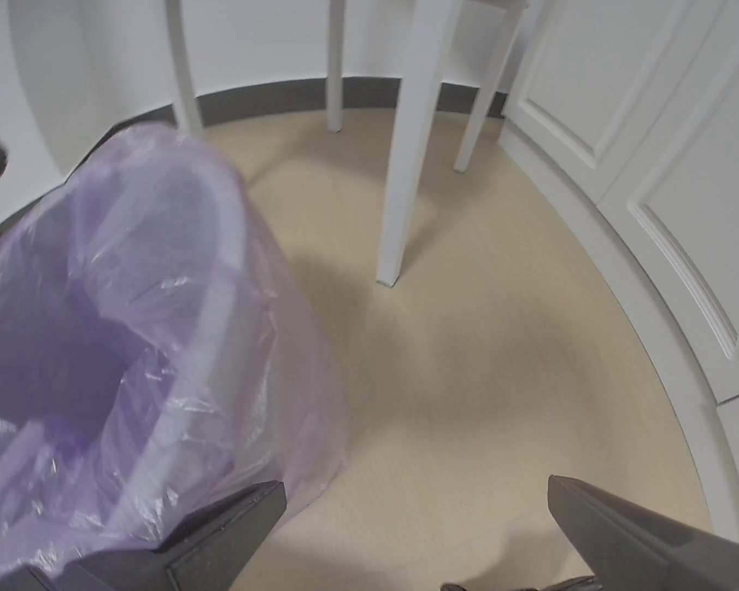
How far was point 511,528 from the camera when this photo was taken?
0.209 metres

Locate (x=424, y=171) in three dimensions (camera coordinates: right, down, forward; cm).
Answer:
(10.9, -26.2, 57.5)

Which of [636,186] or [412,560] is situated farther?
[636,186]

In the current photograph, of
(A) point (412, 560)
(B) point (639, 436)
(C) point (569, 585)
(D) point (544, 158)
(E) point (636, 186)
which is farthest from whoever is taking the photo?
(D) point (544, 158)

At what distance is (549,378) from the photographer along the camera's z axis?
0.315m

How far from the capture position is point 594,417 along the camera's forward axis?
279 millimetres

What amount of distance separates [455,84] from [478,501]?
99.3 centimetres

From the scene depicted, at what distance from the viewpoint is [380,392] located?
0.306 metres

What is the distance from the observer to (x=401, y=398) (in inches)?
11.88

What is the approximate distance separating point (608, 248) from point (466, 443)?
44.9 centimetres

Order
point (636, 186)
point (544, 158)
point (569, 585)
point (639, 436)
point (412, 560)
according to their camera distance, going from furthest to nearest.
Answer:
point (544, 158) > point (636, 186) > point (639, 436) > point (412, 560) > point (569, 585)

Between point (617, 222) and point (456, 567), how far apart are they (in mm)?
568

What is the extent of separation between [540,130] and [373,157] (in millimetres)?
379

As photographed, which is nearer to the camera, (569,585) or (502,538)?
(569,585)

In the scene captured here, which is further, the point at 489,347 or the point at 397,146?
the point at 489,347

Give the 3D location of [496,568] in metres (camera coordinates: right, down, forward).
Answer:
(0.121, 0.272, 0.184)

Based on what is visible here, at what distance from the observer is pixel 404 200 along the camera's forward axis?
10.92 inches

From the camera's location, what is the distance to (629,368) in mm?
320

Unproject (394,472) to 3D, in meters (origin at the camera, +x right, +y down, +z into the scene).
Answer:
(0.022, 0.180, 0.254)

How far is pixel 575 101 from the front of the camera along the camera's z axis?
0.419m

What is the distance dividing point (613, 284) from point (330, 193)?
548 mm

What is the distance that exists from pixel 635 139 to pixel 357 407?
588 millimetres

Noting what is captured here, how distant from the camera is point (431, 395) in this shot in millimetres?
304
